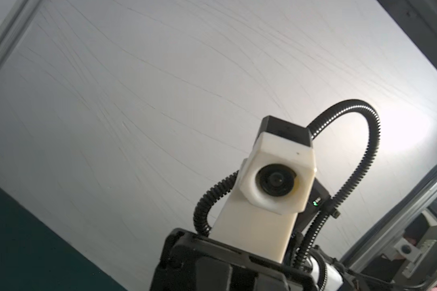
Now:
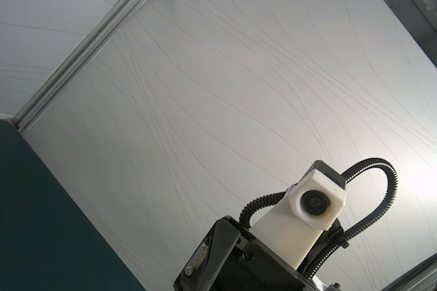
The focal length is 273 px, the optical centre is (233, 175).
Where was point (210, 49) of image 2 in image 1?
[150, 20]
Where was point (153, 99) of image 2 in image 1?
[95, 84]
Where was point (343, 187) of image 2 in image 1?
moved
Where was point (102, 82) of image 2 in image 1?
[33, 73]
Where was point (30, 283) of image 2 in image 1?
out of view
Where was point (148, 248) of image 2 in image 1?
[118, 244]
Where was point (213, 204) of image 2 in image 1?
[179, 187]
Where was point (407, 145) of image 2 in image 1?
[367, 97]
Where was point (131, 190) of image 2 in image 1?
[90, 187]
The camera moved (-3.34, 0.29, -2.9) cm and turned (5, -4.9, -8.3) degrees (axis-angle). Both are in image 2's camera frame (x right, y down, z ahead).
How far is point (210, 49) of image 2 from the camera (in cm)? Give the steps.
In image 1: (150, 20)
Lens distortion: small, but non-square pixels can throw off triangulation
Estimated depth ≈ 73.5 cm
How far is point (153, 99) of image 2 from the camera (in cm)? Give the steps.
In image 1: (95, 84)
Lens distortion: small, but non-square pixels can throw off triangulation
Estimated depth ≈ 76.3 cm
